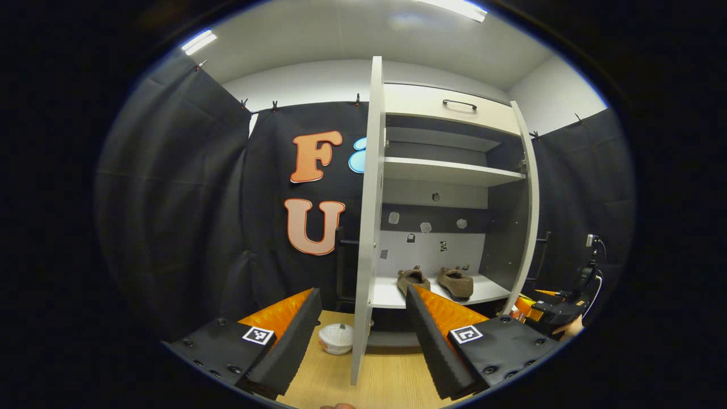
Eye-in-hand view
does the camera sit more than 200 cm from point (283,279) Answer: No
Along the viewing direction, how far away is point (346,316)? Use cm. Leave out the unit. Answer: 83.3
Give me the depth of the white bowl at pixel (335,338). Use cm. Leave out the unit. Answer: 50.8
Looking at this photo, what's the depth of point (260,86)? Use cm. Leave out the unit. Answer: 104.2
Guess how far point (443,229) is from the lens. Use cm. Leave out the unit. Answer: 73.6
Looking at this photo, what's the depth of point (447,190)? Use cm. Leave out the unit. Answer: 73.4
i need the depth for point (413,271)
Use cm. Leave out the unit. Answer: 61.2
